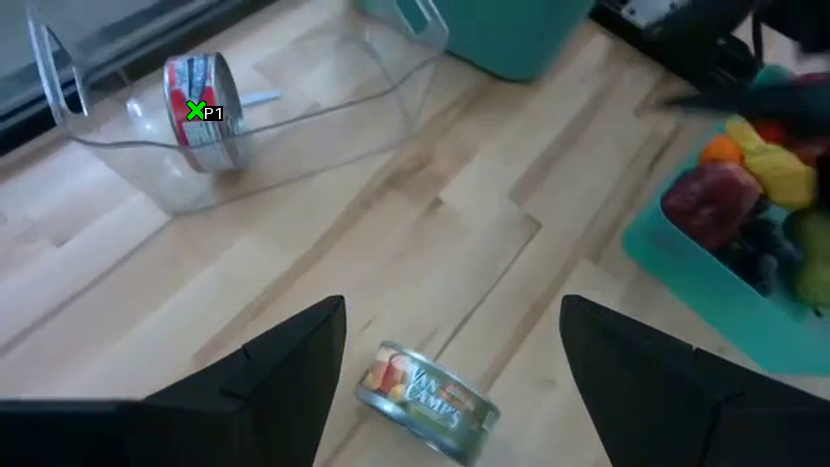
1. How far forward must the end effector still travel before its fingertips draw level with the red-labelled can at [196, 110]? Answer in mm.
about 190 mm
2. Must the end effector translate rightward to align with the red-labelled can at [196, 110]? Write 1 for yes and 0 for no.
0
